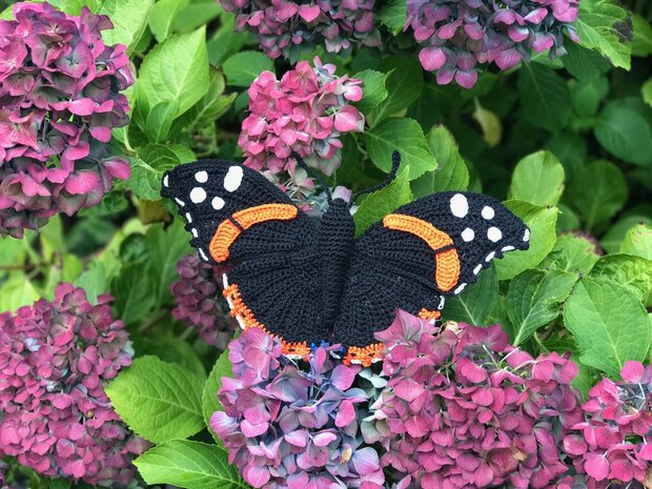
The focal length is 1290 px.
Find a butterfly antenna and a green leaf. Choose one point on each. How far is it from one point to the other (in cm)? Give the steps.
Butterfly antenna: pixel (387, 180), depth ≈ 108.0 cm
Green leaf: pixel (158, 400), depth ≈ 116.4 cm
Offset in the image plane ≈ 28.0 cm
Depth offset = 116.4 - 108.0 = 8.4 cm
Distance = √(offset in the image plane² + depth offset²) = √(28.0² + 8.4²) = 29.2 cm
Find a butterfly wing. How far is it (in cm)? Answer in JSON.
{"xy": [422, 260], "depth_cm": 102.3}
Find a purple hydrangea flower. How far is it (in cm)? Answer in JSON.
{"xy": [300, 120], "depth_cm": 105.8}
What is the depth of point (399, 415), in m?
0.984
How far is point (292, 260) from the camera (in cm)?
105.6
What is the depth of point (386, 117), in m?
1.200
